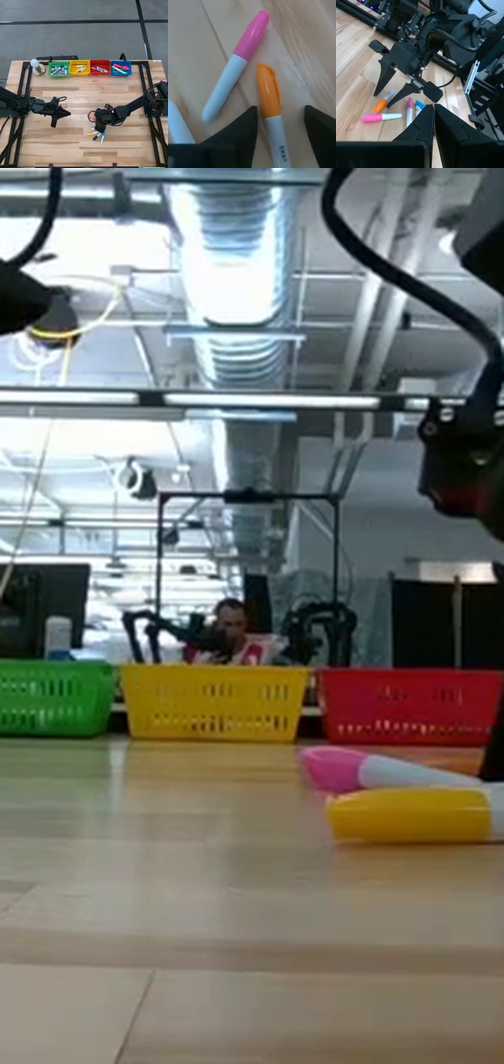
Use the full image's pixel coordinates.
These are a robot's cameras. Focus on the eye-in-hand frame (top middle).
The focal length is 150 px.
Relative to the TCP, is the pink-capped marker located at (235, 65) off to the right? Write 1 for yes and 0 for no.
0

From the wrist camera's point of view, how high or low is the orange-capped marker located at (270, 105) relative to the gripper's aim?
Up by 13 mm

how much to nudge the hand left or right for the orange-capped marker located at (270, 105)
Left by 8 mm

